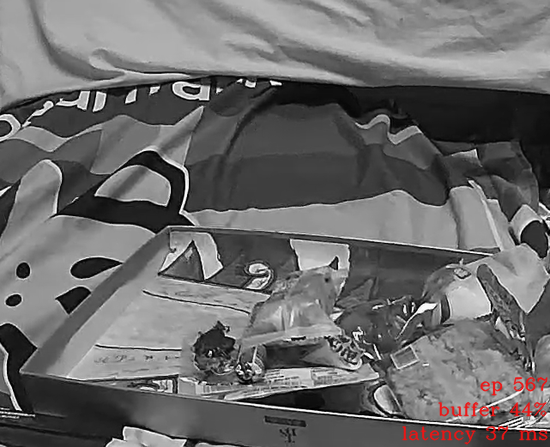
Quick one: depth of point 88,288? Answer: 55.5 cm or so.
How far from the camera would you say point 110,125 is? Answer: Estimated at 70.7 cm.
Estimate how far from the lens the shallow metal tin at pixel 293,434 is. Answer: 35.0 cm from the camera.
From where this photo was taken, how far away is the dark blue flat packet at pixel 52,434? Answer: The depth is 35.7 cm.
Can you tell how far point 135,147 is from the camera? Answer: Roughly 69.7 cm from the viewpoint.
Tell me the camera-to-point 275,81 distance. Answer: About 77.5 cm from the camera.
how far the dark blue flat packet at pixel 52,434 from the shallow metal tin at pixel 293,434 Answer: Around 14.6 cm, point to point.
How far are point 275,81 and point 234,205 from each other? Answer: About 20.5 cm, straight-line.
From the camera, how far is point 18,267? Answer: Around 55.2 cm.
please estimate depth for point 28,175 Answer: The depth is 62.9 cm.
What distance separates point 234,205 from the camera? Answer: About 64.8 cm from the camera.
